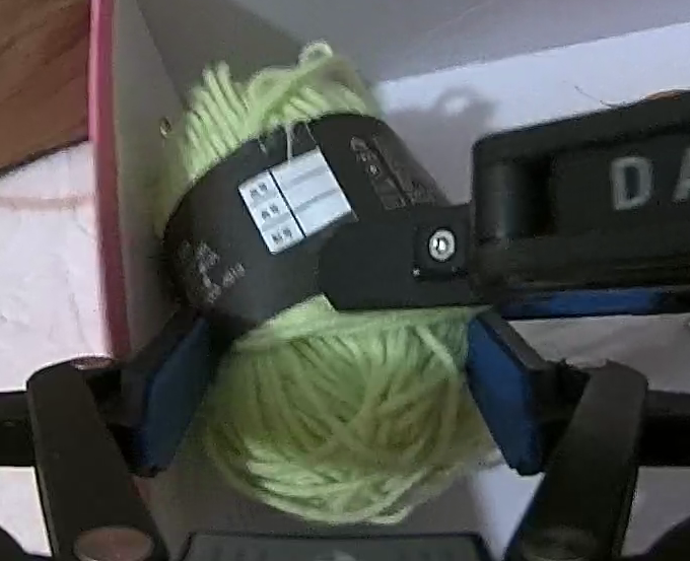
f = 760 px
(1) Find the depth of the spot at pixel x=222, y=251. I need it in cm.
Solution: The distance between the lens and the spot at pixel x=222, y=251 is 15.8cm.
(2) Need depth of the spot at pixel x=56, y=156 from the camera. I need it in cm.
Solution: The spot at pixel x=56, y=156 sits 28.2cm from the camera.
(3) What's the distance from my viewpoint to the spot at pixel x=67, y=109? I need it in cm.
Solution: The distance between the lens and the spot at pixel x=67, y=109 is 26.3cm.
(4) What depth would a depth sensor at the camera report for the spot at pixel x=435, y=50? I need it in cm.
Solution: The image puts the spot at pixel x=435, y=50 at a depth of 27.4cm.
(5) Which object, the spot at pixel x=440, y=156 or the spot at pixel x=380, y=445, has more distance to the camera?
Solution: In terms of distance to the camera, between the spot at pixel x=440, y=156 and the spot at pixel x=380, y=445 the larger belongs to the spot at pixel x=440, y=156.
